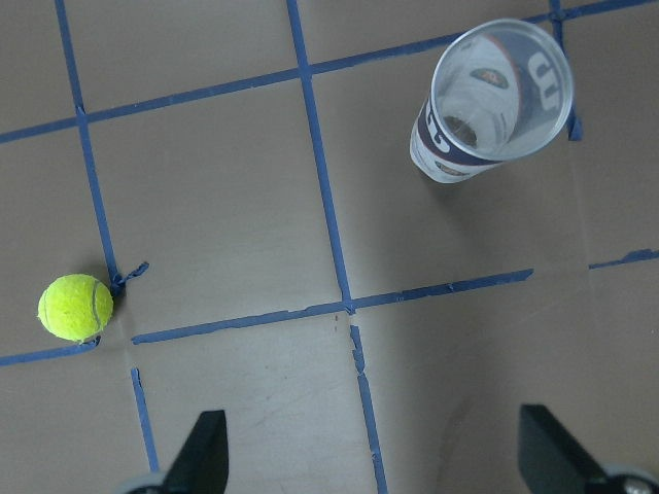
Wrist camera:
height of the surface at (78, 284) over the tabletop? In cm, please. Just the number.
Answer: 4.5
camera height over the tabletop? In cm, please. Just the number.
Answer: 47.7
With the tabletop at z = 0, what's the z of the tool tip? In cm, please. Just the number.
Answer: 32.0
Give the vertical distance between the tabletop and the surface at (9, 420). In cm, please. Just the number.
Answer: 0.0
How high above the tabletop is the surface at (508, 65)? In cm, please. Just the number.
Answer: 16.8
